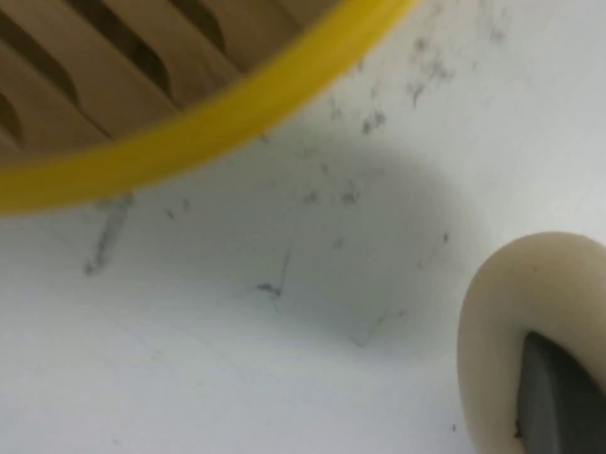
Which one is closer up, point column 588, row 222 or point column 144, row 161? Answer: Closer: point column 144, row 161
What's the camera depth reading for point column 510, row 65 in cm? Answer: Around 15.2 cm.
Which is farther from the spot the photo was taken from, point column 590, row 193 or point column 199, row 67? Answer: Point column 590, row 193 is further away.
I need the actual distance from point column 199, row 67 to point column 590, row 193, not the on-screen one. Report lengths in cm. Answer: roughly 11.5 cm
